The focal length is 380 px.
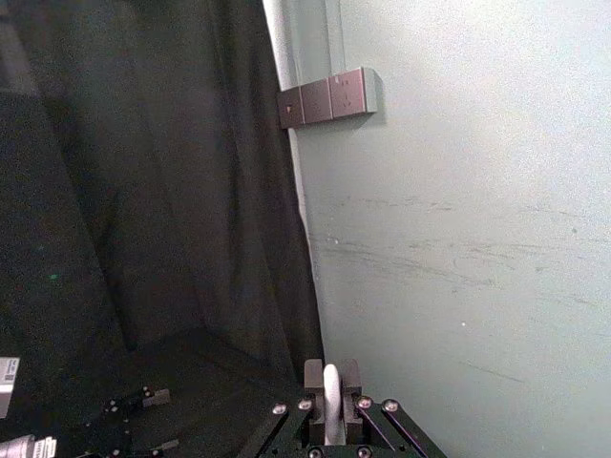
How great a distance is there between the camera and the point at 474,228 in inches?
27.55

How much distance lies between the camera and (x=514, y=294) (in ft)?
2.22

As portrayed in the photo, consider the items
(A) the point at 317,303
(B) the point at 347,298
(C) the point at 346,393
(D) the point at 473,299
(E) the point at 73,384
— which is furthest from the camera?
(A) the point at 317,303

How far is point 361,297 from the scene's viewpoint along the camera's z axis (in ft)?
3.11

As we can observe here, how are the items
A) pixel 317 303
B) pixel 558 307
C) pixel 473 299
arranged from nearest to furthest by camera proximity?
pixel 558 307, pixel 473 299, pixel 317 303

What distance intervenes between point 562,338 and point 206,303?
786mm

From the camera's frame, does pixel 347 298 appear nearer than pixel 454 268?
No

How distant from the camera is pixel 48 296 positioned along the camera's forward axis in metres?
0.79

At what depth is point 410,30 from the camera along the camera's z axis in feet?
2.28

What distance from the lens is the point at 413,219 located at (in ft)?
2.58

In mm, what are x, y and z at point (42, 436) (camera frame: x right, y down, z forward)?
(-463, 366, 657)

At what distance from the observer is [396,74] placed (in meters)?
0.73

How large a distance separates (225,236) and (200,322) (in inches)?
9.55

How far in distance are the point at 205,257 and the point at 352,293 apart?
1.274 feet

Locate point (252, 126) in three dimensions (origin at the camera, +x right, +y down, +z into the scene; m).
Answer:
(-0.131, -0.258, 0.941)

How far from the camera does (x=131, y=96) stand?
0.81 metres

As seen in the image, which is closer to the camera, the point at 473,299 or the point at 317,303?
the point at 473,299

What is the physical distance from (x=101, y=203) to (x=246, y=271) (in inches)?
15.22

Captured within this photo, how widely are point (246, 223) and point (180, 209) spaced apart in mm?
169

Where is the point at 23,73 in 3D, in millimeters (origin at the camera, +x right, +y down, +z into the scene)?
(-535, -296, 708)

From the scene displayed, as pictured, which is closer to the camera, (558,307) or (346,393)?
(346,393)

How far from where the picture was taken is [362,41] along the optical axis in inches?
30.28

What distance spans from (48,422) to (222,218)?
1.780ft
